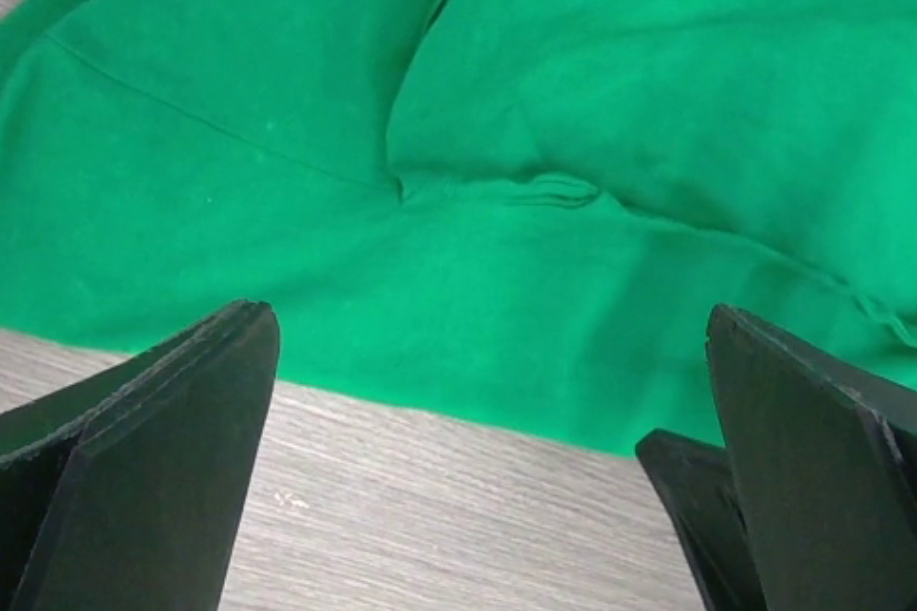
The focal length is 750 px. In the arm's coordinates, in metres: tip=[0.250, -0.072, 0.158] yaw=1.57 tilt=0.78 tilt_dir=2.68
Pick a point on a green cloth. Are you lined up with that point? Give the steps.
Green cloth: at (520, 67)
Spot straight below the gripper: (340, 212)
Gap right in the image ≈ 0.069 m
Gap up in the image ≈ 0.052 m
Image right, in the arm's axes = (cos(yaw), sin(yaw)) = (cos(1.57), sin(1.57)) = (0.001, 1.000)
Image up, in the arm's axes = (-sin(yaw), cos(yaw)) = (-1.000, 0.001)
Move = gap right · image right + gap up · image up = 0.069 · (0.001, 1.000) + 0.052 · (-1.000, 0.001) = (-0.052, 0.069) m
Target = tip + move = (0.250, -0.072) + (-0.052, 0.069) = (0.198, -0.003) m
Distance to move = √((-0.052)² + 0.069²) = 0.086 m
Lined up (within 0.02 m)? 0.086 ≥ 0.02, so no
